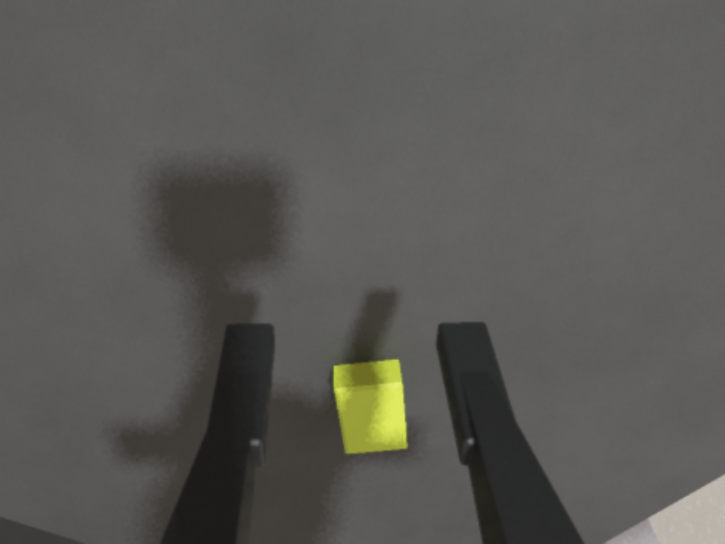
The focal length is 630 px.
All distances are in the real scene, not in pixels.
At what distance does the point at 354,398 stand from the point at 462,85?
0.11m

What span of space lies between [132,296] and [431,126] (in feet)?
0.35

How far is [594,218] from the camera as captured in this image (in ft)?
0.63

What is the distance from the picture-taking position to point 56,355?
21.3cm

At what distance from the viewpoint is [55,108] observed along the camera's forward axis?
0.16 m

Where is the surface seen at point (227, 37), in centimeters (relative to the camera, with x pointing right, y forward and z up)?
(-3.3, 15.3, 5.8)

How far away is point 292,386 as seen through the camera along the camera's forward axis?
228 mm

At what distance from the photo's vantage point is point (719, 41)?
0.16m

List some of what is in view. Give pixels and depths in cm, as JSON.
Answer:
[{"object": "block", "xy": [370, 405], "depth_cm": 21.8}]

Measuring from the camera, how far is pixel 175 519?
3.53 inches

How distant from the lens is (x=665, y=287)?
8.28 inches

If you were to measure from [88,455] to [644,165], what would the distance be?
8.86 inches

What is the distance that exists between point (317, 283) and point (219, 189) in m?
0.04

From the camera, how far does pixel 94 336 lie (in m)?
0.21

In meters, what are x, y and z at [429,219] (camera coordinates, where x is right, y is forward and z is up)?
(0.020, 0.189, 0.015)
